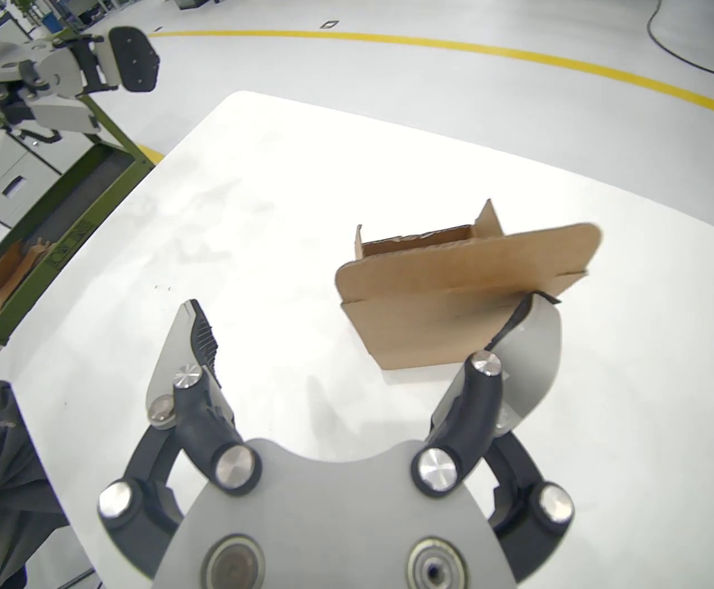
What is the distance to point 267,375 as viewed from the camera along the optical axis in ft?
0.85

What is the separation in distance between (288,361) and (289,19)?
2.90 metres

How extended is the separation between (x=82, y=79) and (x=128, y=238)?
21.4 cm

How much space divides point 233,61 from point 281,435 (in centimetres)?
257.8

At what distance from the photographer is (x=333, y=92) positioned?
1.42m

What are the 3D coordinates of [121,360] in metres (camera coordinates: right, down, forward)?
(-0.276, 0.078, 0.292)

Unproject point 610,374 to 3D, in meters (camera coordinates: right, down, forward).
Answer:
(0.200, 0.063, 0.207)

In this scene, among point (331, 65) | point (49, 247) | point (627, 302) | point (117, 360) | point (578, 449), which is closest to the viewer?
point (578, 449)

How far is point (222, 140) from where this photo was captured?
405 mm

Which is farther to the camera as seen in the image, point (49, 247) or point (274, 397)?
point (49, 247)

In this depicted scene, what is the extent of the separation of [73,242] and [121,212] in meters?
0.46

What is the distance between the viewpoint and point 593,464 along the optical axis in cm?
18.8

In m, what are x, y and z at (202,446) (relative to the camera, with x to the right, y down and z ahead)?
(-0.037, 0.036, 0.062)

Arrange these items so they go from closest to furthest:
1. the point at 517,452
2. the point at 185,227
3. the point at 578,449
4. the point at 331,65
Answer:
the point at 517,452
the point at 578,449
the point at 185,227
the point at 331,65

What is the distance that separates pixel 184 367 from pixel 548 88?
5.691 ft

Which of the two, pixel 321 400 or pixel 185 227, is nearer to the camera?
pixel 321 400

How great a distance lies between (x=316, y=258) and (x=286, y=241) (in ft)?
0.16

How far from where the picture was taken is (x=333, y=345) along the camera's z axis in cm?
25.8

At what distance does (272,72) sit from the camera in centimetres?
162.5

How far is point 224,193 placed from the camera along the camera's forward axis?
1.180ft

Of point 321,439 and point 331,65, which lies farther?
point 331,65

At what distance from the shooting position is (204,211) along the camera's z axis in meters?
0.35

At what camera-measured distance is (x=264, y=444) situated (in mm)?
62
